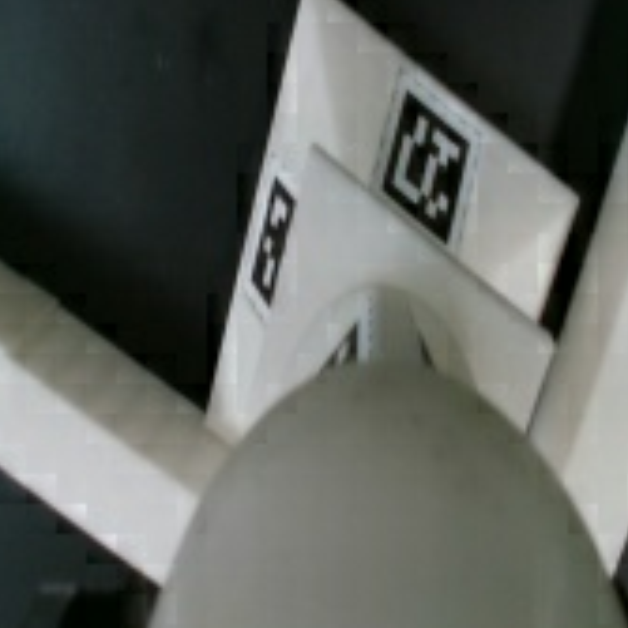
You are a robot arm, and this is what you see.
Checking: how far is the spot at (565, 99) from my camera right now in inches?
7.0

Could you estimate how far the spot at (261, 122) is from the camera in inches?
7.4

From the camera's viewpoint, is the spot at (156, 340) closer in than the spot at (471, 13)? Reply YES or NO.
NO

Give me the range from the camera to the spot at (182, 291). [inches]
7.9

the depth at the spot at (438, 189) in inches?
6.5

